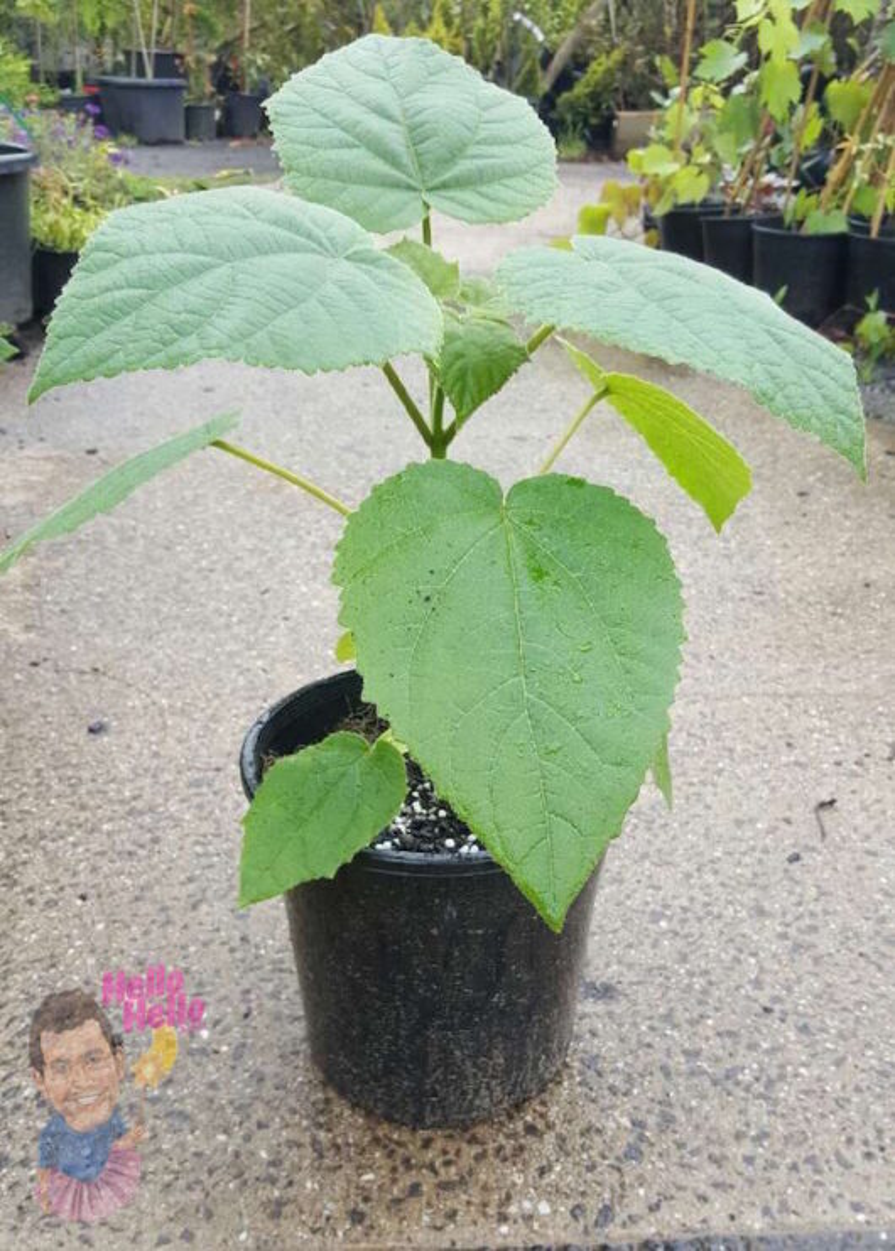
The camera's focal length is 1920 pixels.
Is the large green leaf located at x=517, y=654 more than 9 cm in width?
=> yes
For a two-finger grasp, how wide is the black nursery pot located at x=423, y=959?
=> 19.3 cm
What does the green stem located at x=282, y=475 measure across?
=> 0.5 cm
